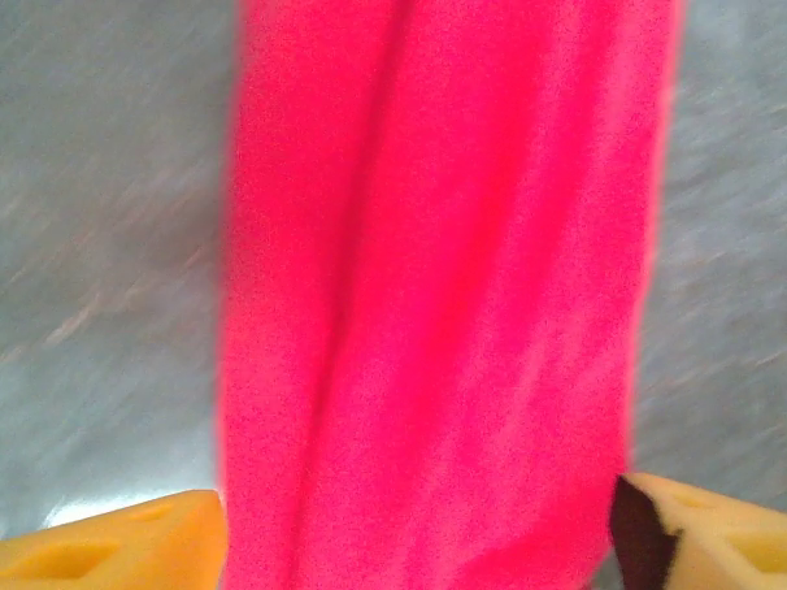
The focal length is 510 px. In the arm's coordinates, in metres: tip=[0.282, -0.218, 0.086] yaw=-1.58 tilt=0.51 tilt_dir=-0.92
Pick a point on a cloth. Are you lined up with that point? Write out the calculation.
Cloth: at (446, 161)
Going straight down, the gripper lands at: (324, 393)
Error right in the image: about 0.044 m
Error up in the image: about 0.072 m
Image right, in the arm's axes = (cos(yaw), sin(yaw)) = (cos(-1.58), sin(-1.58)) = (-0.009, -1.000)
Image up, in the arm's axes = (-sin(yaw), cos(yaw)) = (1.000, -0.009)
Move = error right * image right + error up * image up = 0.044 * (-0.009, -1.000) + 0.072 * (1.000, -0.009) = (0.072, -0.045) m
Goal = tip + move = (0.282, -0.218) + (0.072, -0.045) = (0.354, -0.263) m
Distance to move = sqrt(0.072^2 + (-0.045)^2) = 0.085 m
Lined up (within 0.02 m)? 0.085 >= 0.02, so no
